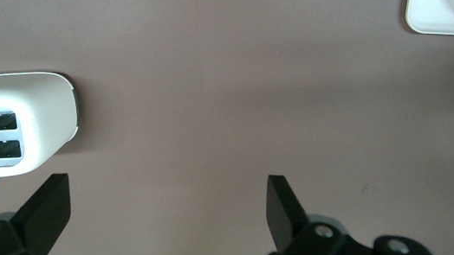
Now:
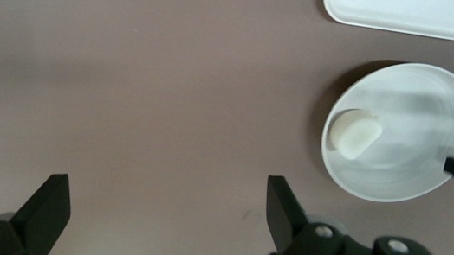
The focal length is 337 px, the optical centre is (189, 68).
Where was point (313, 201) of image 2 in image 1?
[415, 172]
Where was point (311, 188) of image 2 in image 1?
[413, 161]
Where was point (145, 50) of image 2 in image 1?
[284, 66]
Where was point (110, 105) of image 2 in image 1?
[259, 109]
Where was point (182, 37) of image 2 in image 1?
[309, 54]
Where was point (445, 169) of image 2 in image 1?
out of view
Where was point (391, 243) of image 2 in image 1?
on the gripper
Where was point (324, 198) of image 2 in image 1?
[424, 168]
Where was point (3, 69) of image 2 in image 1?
[182, 90]
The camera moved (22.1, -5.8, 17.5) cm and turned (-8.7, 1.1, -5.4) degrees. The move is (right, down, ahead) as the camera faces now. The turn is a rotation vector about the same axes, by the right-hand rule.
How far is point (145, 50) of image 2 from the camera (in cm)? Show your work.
Match in image 1: (284, 66)
Lens distortion: small
With the camera's turn undone = (284, 66) rotated by (8.7, -1.1, 5.4) degrees = (280, 23)
Parallax in x = 280 - 145 = 135 px
Pixels from centre = 280 - 189 = 91 px
Depth = (focal length * move right - pixels from centre * move ahead) / parallax = (337 * 22.1 - 91 * 17.5) / 135 = (7447.7 - 1592.5) / 135 = 5855.2 / 135 = 43.4 cm
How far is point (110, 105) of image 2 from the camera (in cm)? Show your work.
Match in image 1: (259, 109)
Lens distortion: small
With the camera's turn undone = (259, 109) rotated by (8.7, -1.1, 5.4) degrees = (250, 64)
Parallax in x = 250 - 110 = 140 px
Pixels from centre = 250 - 189 = 61 px
Depth = (focal length * move right - pixels from centre * move ahead) / parallax = (337 * 22.1 - 61 * 17.5) / 140 = (7447.7 - 1067.5) / 140 = 6380.2 / 140 = 45.6 cm
